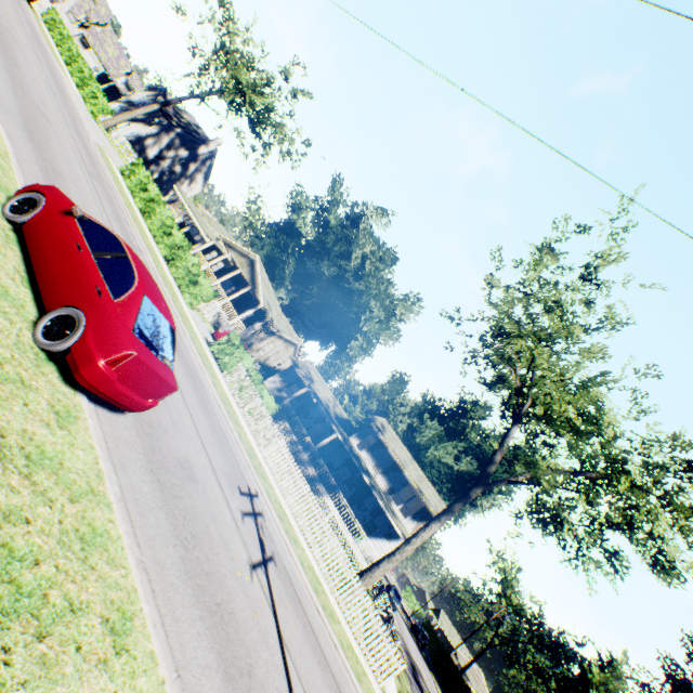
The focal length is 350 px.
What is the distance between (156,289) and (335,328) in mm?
66760

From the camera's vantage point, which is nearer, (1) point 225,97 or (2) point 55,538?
(2) point 55,538

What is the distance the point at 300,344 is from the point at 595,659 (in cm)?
4635

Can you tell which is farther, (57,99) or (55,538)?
(57,99)

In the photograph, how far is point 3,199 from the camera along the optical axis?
6473 mm

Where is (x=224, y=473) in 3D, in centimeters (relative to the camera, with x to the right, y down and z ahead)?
(-353, 368, 1003)

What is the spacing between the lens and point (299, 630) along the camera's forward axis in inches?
341

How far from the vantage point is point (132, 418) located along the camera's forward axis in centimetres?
669

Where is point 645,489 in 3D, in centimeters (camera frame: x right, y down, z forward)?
(1522, 729, 1761)

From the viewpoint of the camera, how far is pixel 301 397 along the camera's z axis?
36344 mm

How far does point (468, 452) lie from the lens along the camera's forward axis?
51.4 m

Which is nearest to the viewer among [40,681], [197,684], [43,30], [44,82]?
[40,681]

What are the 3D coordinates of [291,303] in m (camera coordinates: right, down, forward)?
(-12.02, -9.40, 76.19)

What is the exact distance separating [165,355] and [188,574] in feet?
11.8

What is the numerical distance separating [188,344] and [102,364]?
11194mm

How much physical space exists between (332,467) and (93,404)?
97.1 feet

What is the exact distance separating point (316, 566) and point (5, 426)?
13.5 metres

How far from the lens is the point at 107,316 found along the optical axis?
5.19 m

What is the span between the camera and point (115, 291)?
18.1 feet

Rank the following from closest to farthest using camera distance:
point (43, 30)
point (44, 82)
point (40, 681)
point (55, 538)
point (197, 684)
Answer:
point (40, 681) → point (55, 538) → point (197, 684) → point (44, 82) → point (43, 30)

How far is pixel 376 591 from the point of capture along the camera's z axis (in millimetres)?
27547

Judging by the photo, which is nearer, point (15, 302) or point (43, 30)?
point (15, 302)

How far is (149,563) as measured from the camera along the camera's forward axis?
15.8ft
